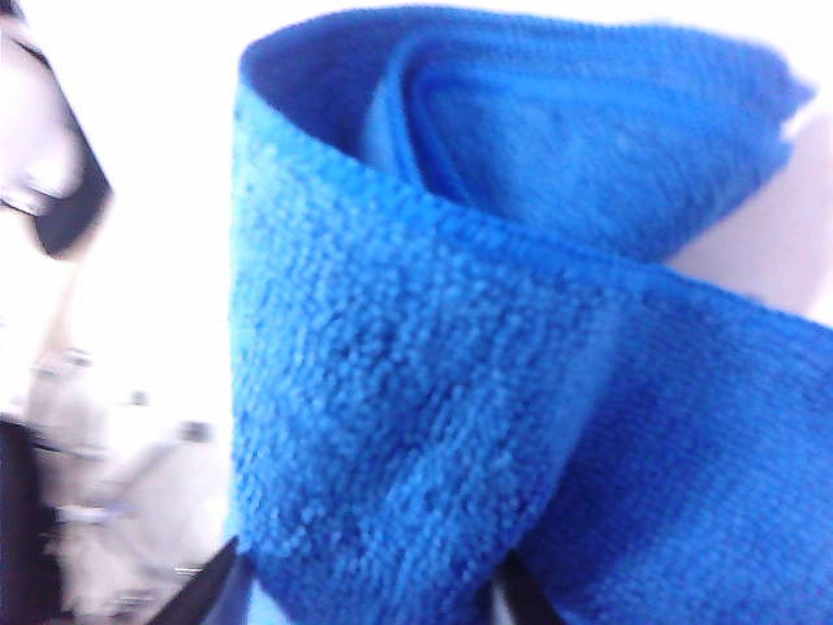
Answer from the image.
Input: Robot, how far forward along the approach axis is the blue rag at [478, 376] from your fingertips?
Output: approx. 0.9 centimeters
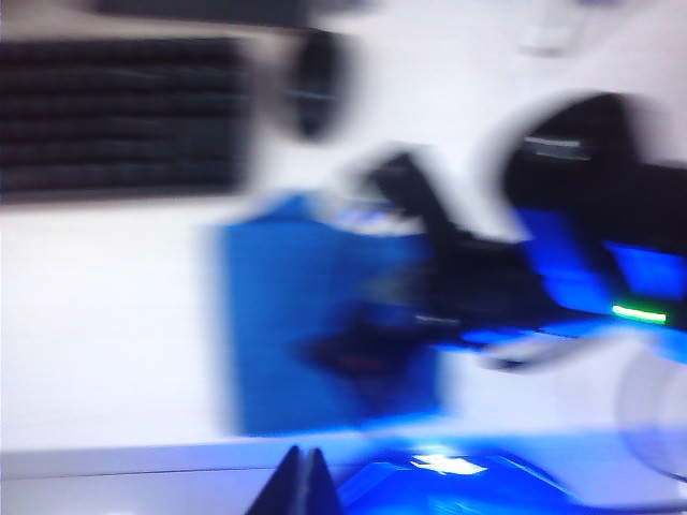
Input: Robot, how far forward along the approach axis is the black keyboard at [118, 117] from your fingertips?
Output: approx. 34.2 centimeters
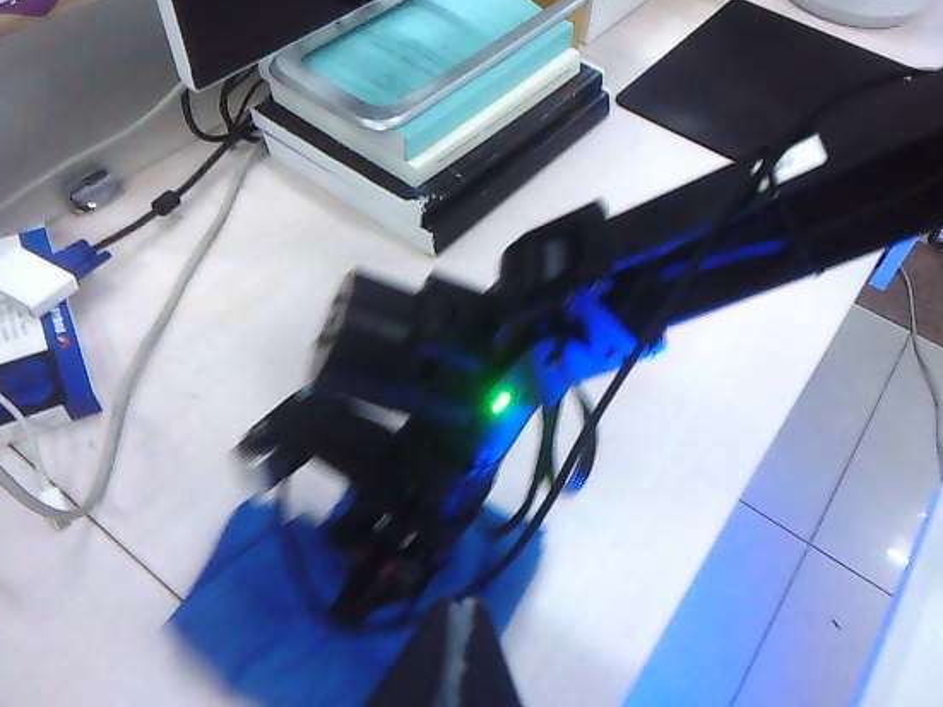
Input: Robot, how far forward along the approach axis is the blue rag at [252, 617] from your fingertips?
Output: approx. 24.8 centimeters
